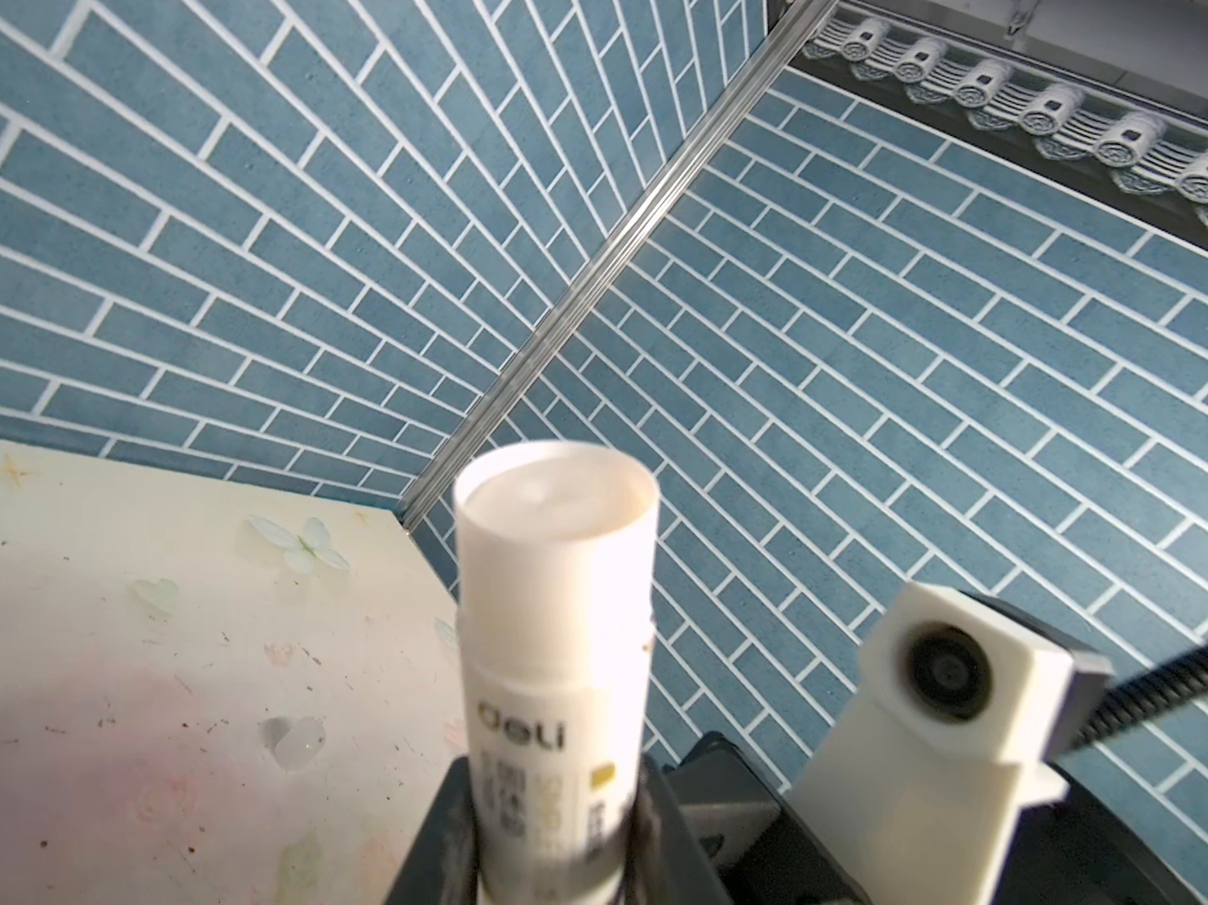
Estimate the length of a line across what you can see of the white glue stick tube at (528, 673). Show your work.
Physical span ≈ 2.3 cm
Edge pixels: (462, 673), (648, 673)
Span in pixels = 648 - 462 = 186 px
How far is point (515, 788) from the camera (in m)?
0.068
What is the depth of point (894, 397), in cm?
63.1
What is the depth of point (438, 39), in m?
0.476
